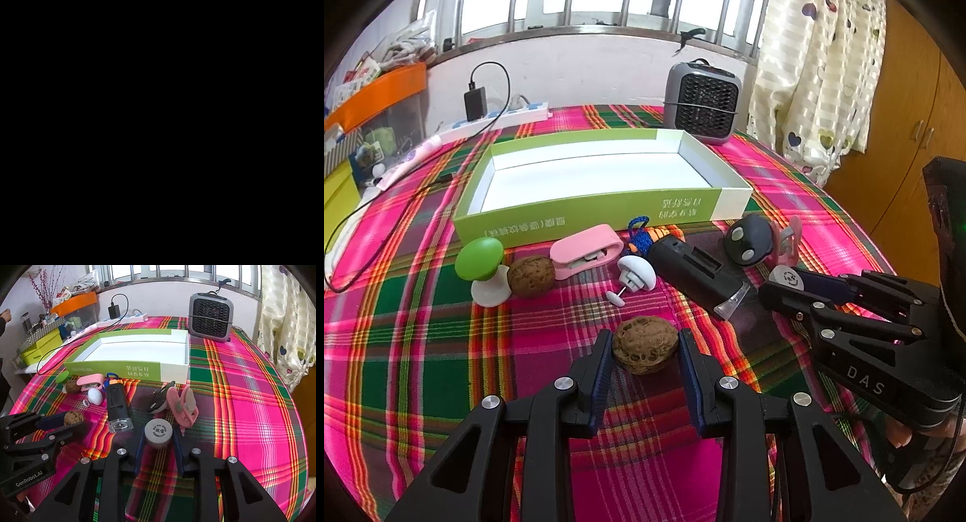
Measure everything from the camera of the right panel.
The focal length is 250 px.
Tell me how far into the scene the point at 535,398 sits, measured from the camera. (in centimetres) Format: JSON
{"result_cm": 6.6}
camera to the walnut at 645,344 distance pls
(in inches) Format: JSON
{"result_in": 4.1}
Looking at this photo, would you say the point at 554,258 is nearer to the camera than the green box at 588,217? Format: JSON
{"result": true}
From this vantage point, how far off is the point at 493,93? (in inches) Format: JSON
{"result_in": 15.8}
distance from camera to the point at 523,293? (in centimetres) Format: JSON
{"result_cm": 12.8}
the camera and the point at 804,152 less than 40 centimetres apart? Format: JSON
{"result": false}
